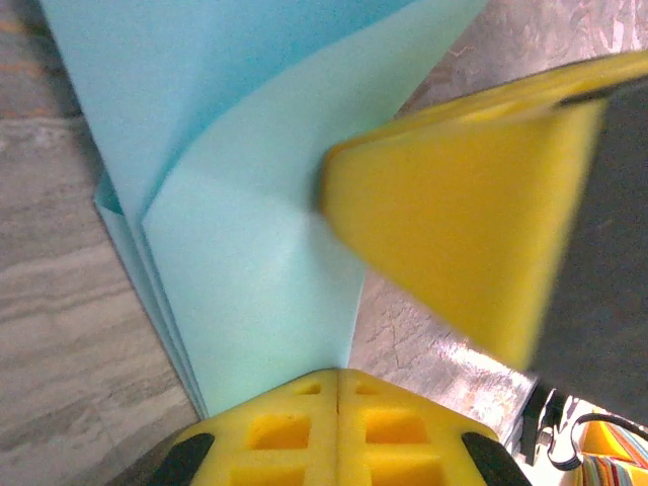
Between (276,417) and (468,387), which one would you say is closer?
(276,417)

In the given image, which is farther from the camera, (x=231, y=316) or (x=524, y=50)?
(x=524, y=50)

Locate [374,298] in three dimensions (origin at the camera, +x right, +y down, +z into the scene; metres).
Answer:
(0.012, 0.014, 0.102)

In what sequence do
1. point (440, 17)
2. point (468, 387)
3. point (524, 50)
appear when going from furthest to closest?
point (468, 387), point (524, 50), point (440, 17)

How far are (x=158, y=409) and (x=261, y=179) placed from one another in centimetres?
4.1

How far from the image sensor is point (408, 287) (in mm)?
62

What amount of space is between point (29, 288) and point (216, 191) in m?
0.03

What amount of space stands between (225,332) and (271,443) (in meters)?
0.02

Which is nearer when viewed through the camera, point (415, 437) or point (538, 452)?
point (415, 437)

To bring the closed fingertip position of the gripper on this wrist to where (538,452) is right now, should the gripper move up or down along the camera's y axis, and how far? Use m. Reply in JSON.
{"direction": "down", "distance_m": 0.133}

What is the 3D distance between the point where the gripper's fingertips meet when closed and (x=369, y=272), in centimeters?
3.0

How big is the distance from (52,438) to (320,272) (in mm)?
50

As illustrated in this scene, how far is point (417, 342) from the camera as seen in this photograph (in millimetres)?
127

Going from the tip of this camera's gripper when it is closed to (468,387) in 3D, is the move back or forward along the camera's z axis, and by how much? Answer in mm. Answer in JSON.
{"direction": "forward", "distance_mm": 81}

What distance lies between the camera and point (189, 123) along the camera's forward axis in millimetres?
54

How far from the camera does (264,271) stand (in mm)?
70

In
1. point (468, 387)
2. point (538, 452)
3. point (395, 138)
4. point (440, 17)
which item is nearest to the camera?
point (395, 138)

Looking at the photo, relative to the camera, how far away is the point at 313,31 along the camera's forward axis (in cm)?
6.6

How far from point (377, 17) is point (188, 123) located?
0.05 m

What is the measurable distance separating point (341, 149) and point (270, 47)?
0.02m

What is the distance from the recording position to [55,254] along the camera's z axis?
0.05 metres

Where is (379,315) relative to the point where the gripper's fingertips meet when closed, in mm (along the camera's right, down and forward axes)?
(12, -16, 13)

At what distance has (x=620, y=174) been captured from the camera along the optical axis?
45 mm

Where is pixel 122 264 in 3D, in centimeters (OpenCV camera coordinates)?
(-2.8, 0.3, 5.4)

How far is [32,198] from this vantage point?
0.04 meters

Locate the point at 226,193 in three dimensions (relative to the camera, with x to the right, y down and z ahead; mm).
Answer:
(-16, -8, 61)

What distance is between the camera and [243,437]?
64 mm
